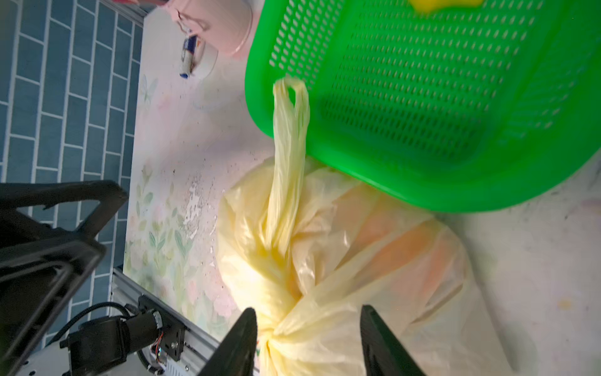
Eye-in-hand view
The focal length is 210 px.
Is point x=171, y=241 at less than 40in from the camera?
yes
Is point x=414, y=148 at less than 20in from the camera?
yes
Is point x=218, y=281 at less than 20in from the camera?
yes
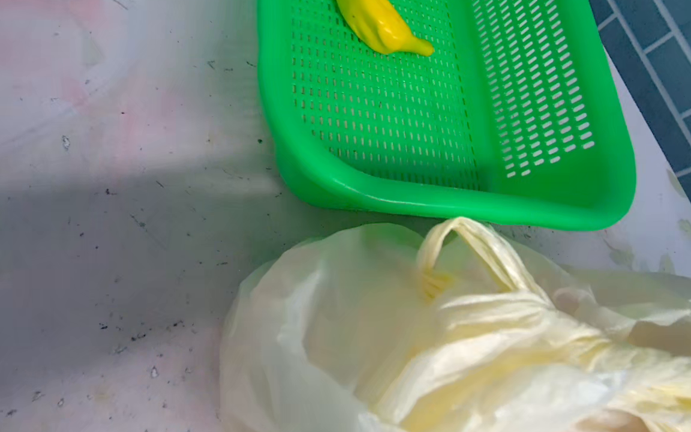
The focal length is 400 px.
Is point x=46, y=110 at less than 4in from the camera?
no
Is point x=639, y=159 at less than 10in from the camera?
no
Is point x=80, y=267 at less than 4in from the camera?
no
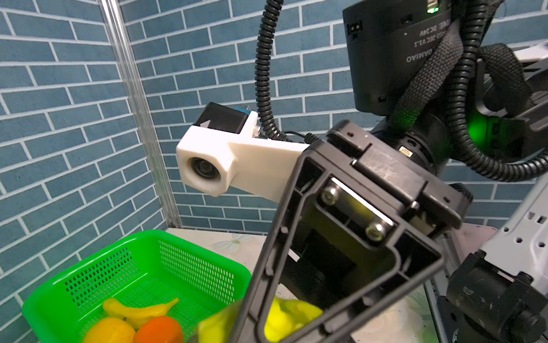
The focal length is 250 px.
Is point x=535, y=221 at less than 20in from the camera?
yes
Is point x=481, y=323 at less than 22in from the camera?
yes
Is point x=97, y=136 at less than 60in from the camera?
yes
